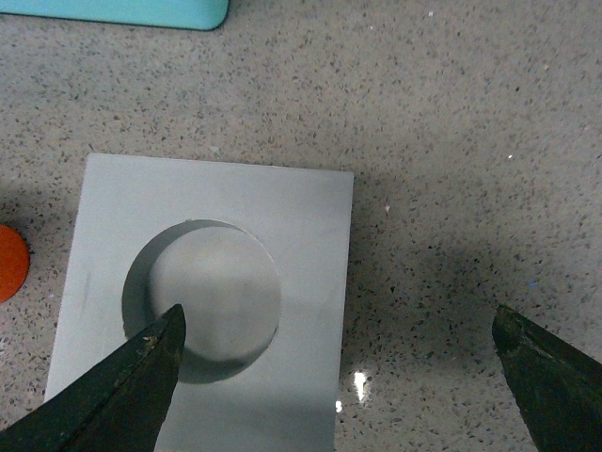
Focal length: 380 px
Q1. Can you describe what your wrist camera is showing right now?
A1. I'm looking down at a grey speckled surface with a square grey block on it that has a round recess in its top. Part of a rounded orange-red object shows at the left edge, and part of a teal object shows at the top. My two dark gripper fingers reach in from the lower corners.

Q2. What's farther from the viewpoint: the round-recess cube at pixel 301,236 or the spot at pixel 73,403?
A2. The round-recess cube at pixel 301,236

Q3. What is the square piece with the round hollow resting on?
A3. It is resting on a speckled grey surface.

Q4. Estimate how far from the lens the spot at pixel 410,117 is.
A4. Around 20.3 cm

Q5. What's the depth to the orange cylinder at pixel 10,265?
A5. Around 18.9 cm

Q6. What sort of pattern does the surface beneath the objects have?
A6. Fine dark and light speckles

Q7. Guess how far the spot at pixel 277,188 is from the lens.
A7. Around 12.0 cm

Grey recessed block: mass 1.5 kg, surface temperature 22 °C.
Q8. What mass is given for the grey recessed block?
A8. 1.5 kg

